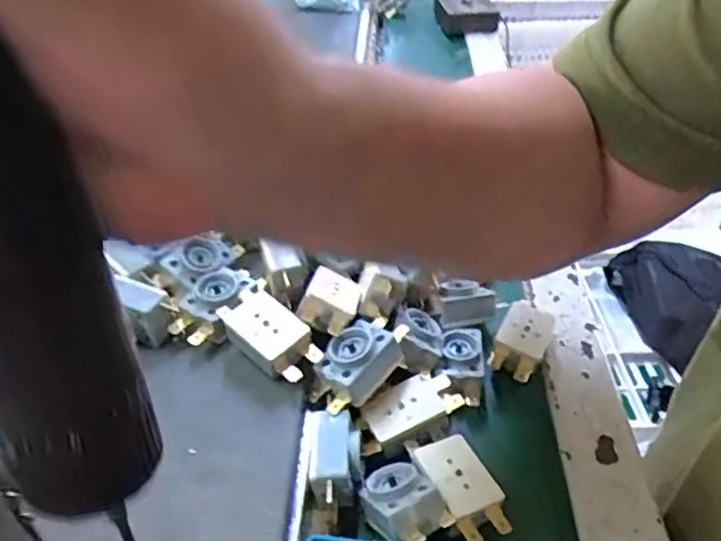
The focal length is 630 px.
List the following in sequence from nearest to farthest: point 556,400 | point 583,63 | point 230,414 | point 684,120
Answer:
point 684,120, point 583,63, point 230,414, point 556,400

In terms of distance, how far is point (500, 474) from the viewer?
0.310 meters

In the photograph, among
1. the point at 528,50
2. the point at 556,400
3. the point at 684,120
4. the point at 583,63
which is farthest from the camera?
the point at 528,50

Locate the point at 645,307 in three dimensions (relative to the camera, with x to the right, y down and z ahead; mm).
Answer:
(290, 38, 641)

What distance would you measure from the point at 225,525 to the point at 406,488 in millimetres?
78

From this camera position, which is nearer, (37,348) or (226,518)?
(37,348)

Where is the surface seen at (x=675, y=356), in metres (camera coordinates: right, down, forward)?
(0.324, 0.088, 0.648)

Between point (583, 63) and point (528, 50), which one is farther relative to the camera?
point (528, 50)

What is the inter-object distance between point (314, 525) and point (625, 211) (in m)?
0.201

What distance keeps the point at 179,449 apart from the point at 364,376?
9.1cm

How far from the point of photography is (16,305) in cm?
13.4

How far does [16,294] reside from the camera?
0.133 meters

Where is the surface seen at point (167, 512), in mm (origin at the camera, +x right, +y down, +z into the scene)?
(-80, 100, 262)

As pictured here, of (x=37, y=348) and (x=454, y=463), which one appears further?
(x=454, y=463)

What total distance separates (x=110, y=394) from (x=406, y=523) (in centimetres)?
16.1

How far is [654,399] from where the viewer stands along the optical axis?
586mm

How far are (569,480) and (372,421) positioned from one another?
0.328 ft

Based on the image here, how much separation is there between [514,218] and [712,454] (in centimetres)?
14.4

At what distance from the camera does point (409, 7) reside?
84.4 centimetres

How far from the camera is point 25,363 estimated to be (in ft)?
0.449

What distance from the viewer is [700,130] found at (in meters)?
0.248

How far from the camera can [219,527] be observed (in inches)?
10.15

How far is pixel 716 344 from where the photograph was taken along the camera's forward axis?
0.360m
